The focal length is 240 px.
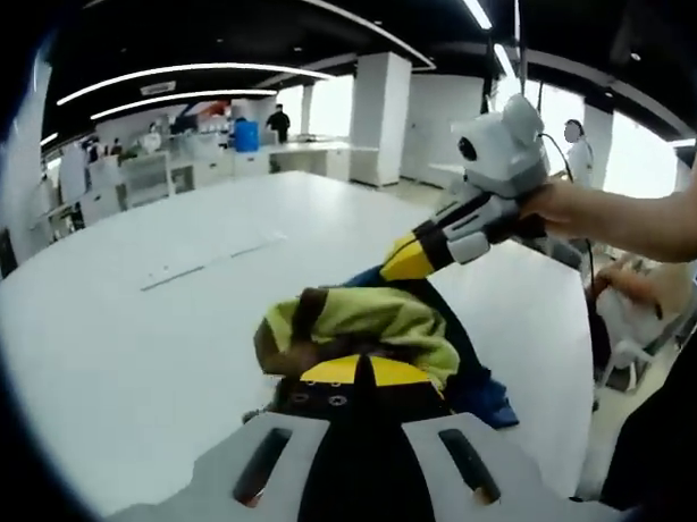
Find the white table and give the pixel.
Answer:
[115,364]

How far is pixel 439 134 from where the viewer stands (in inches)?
158.96

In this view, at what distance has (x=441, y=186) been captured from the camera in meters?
4.414

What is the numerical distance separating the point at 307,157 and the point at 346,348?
3229 mm

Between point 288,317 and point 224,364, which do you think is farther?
point 224,364

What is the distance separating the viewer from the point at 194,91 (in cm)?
412.9

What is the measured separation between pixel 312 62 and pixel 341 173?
3405 millimetres

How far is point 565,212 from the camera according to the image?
14.1cm

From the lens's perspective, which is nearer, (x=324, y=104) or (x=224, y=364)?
(x=224, y=364)

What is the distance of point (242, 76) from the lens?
13.992 ft

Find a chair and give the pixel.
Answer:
(628, 325)

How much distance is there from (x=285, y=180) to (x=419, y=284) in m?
0.831

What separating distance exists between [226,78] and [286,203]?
20.660ft

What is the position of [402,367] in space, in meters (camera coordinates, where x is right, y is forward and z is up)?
(0.025, 0.103, -0.050)

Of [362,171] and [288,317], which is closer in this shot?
[288,317]

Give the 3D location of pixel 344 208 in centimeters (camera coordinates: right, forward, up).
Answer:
(-1.1, 63.8, 14.1)

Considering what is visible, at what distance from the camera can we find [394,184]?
14.696 ft

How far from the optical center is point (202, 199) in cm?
67.7

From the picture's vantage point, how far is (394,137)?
13.007ft
